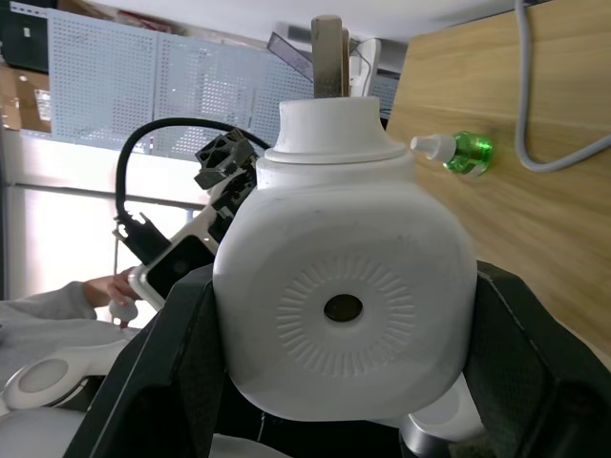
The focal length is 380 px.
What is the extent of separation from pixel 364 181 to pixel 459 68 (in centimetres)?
47.6

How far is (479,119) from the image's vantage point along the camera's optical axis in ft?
1.373

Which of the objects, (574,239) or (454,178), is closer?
(574,239)

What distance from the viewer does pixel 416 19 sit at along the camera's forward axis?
0.605 m

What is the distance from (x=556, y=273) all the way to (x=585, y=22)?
21.0cm

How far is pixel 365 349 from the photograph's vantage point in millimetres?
83

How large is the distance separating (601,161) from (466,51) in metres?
0.250

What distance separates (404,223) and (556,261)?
29.7cm

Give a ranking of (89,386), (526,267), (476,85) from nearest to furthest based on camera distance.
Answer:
(89,386) < (526,267) < (476,85)

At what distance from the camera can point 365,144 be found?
7.7 cm

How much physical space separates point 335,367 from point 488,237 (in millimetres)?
348

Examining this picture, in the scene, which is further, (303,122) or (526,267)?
(526,267)

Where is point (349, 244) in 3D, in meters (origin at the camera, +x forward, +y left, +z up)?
(0.074, -0.009, -0.004)

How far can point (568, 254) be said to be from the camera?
0.963 ft

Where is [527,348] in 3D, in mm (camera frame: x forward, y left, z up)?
(62, -37, -21)

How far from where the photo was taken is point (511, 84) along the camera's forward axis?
0.377 meters

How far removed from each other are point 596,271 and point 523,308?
266 millimetres

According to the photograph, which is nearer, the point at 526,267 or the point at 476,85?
the point at 526,267

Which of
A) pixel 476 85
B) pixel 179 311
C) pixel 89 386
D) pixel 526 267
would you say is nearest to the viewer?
pixel 179 311

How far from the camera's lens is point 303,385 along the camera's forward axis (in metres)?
0.086

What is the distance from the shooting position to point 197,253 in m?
0.220

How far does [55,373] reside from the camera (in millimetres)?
269

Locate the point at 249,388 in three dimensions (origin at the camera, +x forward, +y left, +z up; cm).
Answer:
(8.6, 1.3, -3.8)
